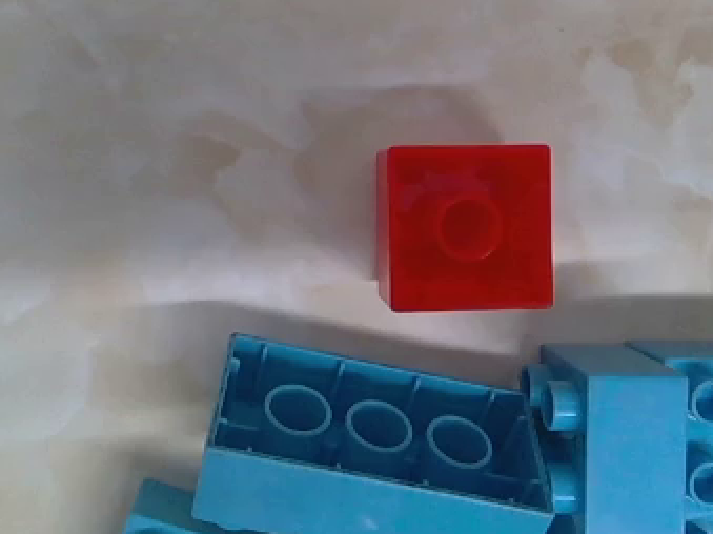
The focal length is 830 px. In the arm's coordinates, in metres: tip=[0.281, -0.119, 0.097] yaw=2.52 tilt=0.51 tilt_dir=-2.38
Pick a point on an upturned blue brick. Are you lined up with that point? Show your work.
Upturned blue brick: at (379, 450)
Spot straight below the gripper: (289, 354)
Offset right in the image ≈ 0.015 m
Offset up in the image ≈ -0.015 m
Image right, in the arm's axes = (cos(yaw), sin(yaw)) = (cos(2.52), sin(2.52)) = (-0.813, 0.582)
Image up, in the arm's axes = (-sin(yaw), cos(yaw)) = (-0.582, -0.813)
Move = offset right * image right + offset up * image up = 0.015 * (-0.813, 0.582) + (-0.015) * (-0.582, -0.813) = (-0.003, 0.021) m
New position = tip + move = (0.281, -0.119) + (-0.003, 0.021) = (0.278, -0.098) m
Length of the move = sqrt((-0.003)^2 + 0.021^2) = 0.021 m
Lined up (within 0.02 m)? 0.021 >= 0.02, so no
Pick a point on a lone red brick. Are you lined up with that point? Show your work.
Lone red brick: at (463, 226)
Spot straight below the gripper: (289, 354)
Offset right in the image ≈ 0.033 m
Offset up in the image ≈ 0.027 m
Image right, in the arm's axes = (cos(yaw), sin(yaw)) = (cos(2.52), sin(2.52)) = (-0.813, 0.582)
Image up, in the arm's axes = (-sin(yaw), cos(yaw)) = (-0.582, -0.813)
Move = offset right * image right + offset up * image up = 0.033 * (-0.813, 0.582) + 0.027 * (-0.582, -0.813) = (-0.043, -0.003) m
New position = tip + move = (0.281, -0.119) + (-0.043, -0.003) = (0.238, -0.122) m
Length of the move = sqrt((-0.043)^2 + (-0.003)^2) = 0.043 m
Lined up (within 0.02 m)? 0.043 >= 0.02, so no
